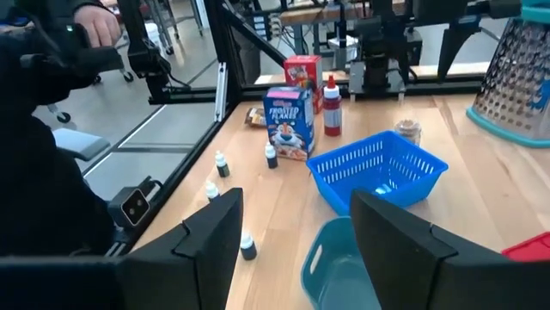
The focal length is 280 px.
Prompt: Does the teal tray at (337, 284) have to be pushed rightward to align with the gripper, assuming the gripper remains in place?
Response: No

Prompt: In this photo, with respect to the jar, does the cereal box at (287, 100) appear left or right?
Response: Left

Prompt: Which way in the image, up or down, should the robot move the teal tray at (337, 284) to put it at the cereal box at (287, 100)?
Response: Up

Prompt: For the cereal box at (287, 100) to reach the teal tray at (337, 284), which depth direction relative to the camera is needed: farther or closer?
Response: Closer

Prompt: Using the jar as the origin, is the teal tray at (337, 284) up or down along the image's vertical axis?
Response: Down

